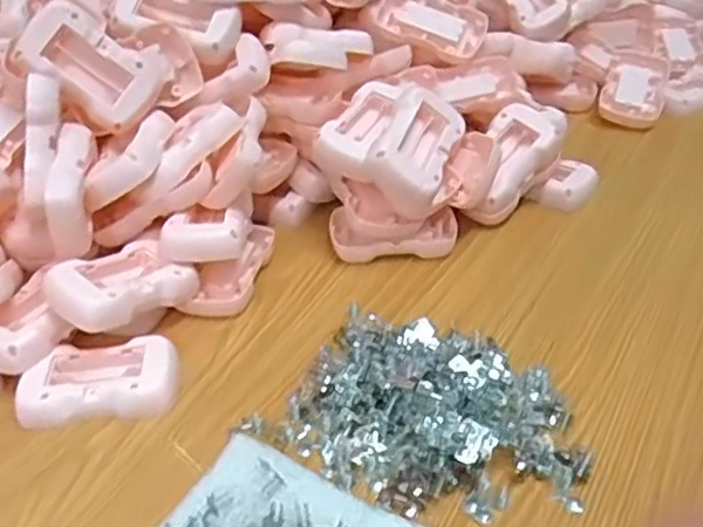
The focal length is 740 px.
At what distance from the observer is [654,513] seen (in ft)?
1.142

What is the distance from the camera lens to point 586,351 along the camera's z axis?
0.439 metres

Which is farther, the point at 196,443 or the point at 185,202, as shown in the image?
the point at 185,202

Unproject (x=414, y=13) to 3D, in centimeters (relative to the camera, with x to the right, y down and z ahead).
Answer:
(5.3, -21.1, 62.4)

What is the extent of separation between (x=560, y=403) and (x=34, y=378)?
0.294m

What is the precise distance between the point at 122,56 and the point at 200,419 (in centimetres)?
24.5

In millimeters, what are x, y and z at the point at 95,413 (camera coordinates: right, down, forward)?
(-142, 83, 408)

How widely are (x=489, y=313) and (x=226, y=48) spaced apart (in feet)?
0.869

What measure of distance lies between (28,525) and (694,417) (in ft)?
1.129

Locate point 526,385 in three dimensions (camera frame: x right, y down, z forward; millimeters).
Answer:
(97, 68, 409)

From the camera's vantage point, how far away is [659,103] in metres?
0.682

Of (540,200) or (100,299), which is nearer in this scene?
(100,299)

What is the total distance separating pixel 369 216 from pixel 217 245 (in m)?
0.116

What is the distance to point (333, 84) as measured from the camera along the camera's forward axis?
584 mm

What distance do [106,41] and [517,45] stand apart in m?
0.373

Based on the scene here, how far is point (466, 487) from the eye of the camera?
360 mm

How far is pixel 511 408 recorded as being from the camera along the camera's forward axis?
1.283ft

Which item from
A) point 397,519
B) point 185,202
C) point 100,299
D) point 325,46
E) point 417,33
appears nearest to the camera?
point 397,519

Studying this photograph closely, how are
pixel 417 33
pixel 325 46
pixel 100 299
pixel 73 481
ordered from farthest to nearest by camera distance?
pixel 417 33, pixel 325 46, pixel 100 299, pixel 73 481

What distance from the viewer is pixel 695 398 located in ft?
1.331

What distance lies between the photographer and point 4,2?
0.562 m

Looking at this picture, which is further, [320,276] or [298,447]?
[320,276]

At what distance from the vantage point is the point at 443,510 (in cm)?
35.1
